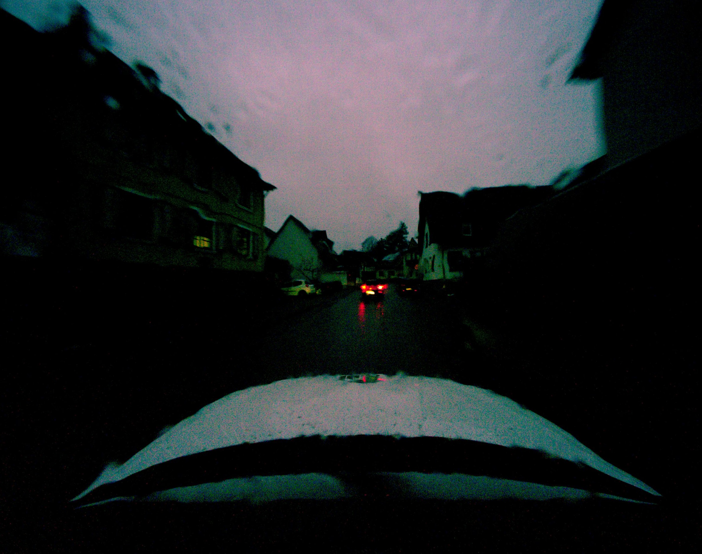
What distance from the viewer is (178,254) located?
35.2ft

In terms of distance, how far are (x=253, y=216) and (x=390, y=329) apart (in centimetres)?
1223

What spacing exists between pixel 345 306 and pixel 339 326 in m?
5.41

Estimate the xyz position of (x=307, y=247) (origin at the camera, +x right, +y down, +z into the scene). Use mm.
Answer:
(-6250, -3595, 34207)

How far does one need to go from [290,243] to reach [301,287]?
1484 centimetres

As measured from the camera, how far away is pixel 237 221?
1448 centimetres

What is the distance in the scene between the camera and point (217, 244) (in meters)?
12.8

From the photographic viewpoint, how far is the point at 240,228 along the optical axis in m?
14.8

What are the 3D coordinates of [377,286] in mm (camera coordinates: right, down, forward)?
(1532, 743, 18848)

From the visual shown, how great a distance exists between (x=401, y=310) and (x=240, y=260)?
9229mm

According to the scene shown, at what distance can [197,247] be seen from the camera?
1172cm

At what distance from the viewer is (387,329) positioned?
7.89 meters

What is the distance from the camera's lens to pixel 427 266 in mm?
29248

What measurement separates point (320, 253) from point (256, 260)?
18079mm

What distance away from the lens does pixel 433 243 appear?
25.4 metres

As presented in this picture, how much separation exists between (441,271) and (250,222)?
15957 mm

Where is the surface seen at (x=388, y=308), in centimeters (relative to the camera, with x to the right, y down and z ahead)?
(161, 161, 1296)

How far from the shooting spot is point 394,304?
1483 centimetres
